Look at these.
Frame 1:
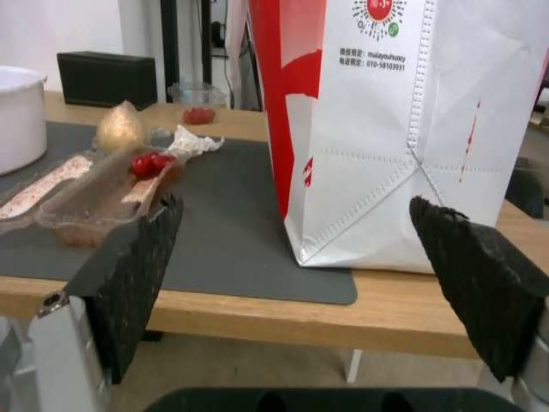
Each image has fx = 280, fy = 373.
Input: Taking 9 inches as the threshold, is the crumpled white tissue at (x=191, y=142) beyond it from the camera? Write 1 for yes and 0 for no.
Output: 1
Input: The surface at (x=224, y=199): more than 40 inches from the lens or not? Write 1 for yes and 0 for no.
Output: 0
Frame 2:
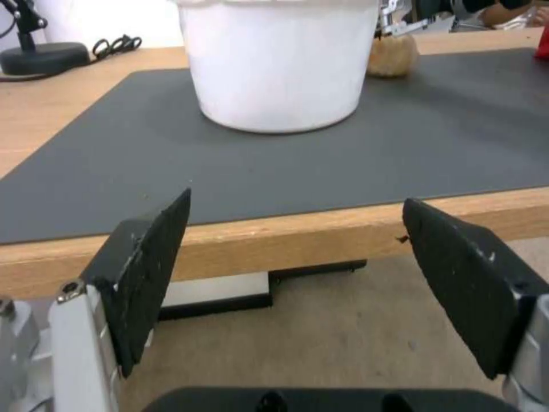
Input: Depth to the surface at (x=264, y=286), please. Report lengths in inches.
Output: 44.4 inches
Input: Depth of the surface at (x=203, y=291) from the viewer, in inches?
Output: 43.5 inches
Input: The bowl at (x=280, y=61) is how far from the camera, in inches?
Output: 9.2 inches
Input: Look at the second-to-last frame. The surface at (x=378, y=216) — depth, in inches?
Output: 11.2 inches
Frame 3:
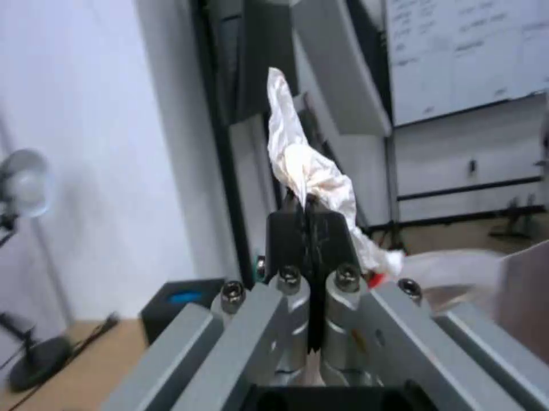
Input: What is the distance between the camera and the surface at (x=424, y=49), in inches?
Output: 91.4 inches
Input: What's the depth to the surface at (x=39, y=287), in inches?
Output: 36.0 inches
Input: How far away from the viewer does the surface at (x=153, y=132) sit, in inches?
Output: 28.5 inches
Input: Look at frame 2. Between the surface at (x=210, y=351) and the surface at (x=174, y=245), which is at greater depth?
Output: the surface at (x=210, y=351)
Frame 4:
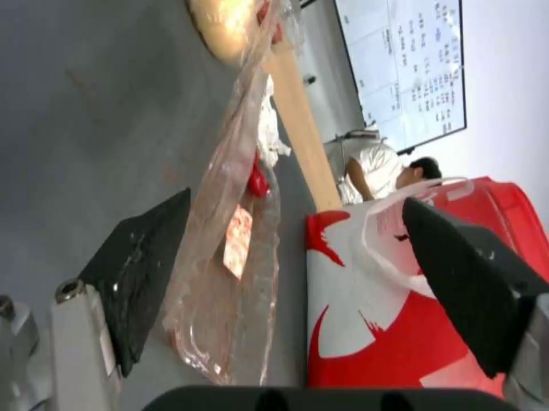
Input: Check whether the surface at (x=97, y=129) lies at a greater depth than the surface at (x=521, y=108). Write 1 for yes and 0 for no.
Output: 0
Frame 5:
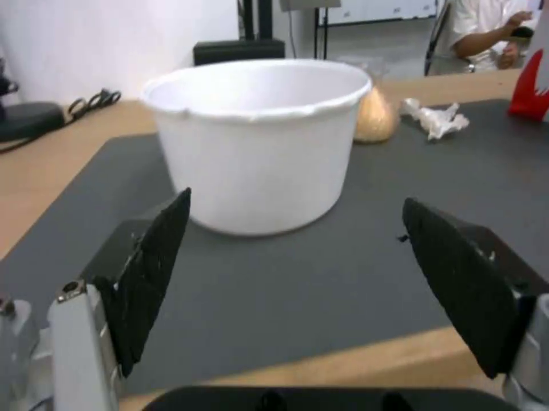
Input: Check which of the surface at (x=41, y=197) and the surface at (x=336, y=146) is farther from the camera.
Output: the surface at (x=41, y=197)
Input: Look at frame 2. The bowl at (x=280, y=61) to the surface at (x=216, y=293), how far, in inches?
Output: 38.4 inches
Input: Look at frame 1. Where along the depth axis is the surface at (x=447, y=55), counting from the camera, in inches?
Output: 9.7 inches
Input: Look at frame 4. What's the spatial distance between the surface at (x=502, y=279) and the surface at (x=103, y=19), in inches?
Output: 9.1 inches
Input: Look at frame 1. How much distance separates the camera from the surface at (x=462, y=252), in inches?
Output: 3.6 inches
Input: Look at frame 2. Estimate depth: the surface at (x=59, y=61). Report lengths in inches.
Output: 20.8 inches
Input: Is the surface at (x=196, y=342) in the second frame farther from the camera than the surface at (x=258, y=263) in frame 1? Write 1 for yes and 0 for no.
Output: 1
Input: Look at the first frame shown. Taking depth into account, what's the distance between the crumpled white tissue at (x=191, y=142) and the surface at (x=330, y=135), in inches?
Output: 13.2 inches
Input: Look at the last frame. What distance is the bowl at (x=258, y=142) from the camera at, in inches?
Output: 8.2 inches
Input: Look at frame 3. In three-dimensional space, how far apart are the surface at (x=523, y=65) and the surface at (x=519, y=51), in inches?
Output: 3.7 inches
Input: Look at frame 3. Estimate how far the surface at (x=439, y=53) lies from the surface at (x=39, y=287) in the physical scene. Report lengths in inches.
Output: 110.8 inches
